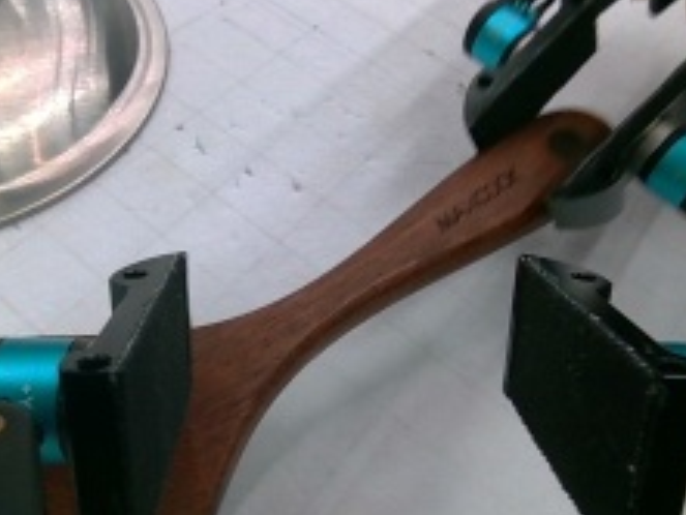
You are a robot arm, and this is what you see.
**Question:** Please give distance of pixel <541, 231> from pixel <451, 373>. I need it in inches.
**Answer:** ~2.3 inches

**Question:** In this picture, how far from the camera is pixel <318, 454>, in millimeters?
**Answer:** Its depth is about 148 millimeters.

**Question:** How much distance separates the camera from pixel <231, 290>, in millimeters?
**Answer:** The camera is 167 millimeters from pixel <231, 290>.

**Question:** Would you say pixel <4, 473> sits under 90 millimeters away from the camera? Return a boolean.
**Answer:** true

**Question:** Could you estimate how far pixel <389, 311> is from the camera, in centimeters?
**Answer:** The depth is 17.3 centimeters.

